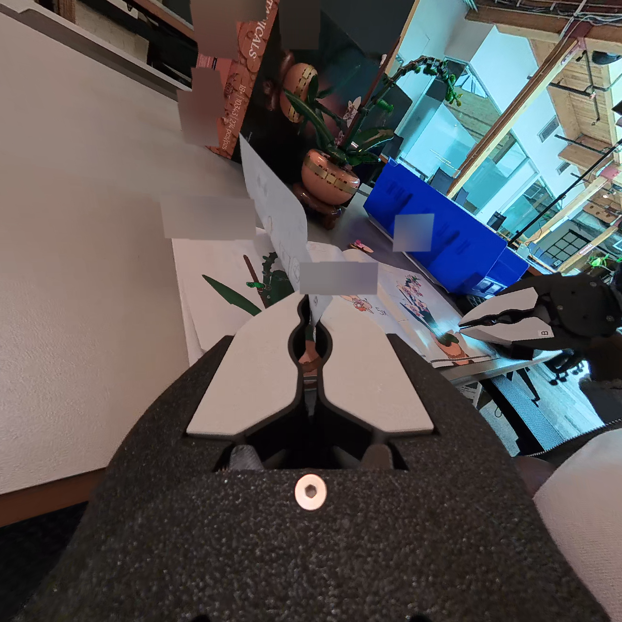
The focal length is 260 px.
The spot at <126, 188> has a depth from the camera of 19.9cm.
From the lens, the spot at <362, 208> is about 60.9cm away.
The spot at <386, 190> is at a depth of 51.1cm.
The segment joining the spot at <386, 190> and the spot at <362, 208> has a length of 10.2cm.
